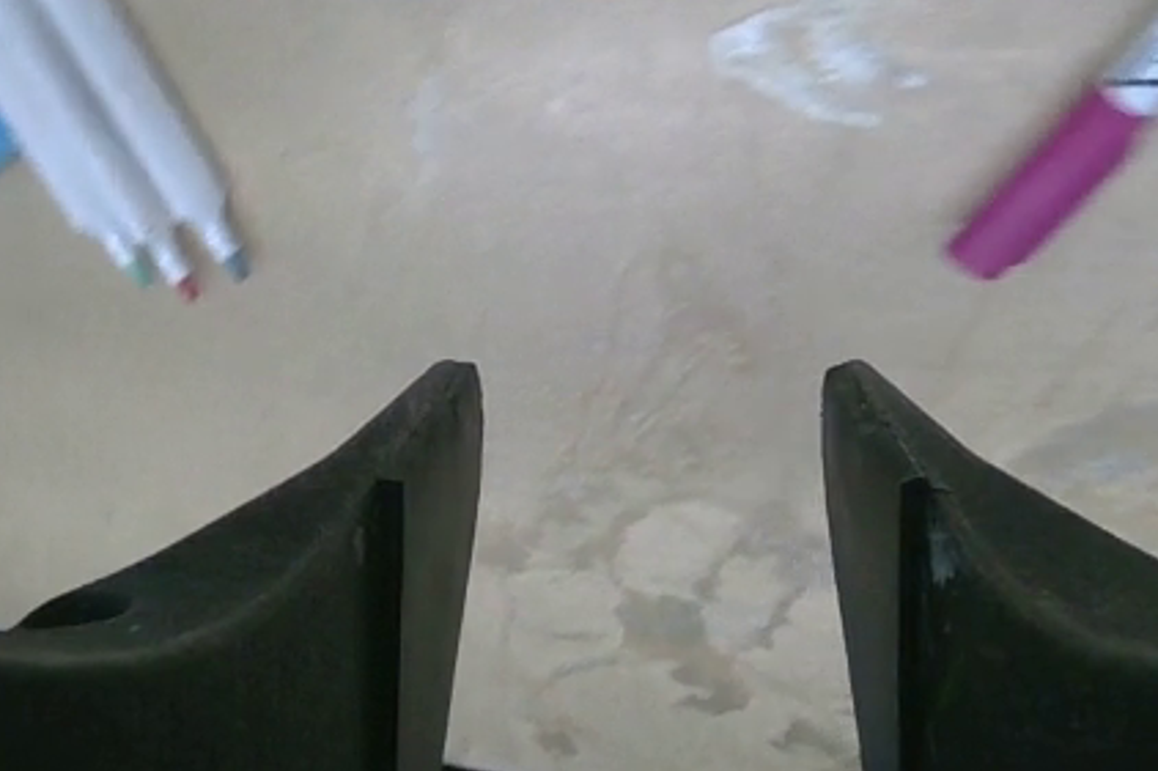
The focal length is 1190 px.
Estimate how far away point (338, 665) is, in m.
0.081
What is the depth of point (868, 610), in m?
0.115
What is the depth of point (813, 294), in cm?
24.1
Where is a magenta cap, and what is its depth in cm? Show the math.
Position in the image: (1090, 141)
Edge pixels: (972, 269), (1120, 111)
Size in pixels = sqrt((1120 - 972)^2 + (269 - 111)^2) = 216 px
True size: about 3.8 cm
Distance = focal length * true size / size in pixels = 1190 * 3.8 / 216 = 20.9 cm
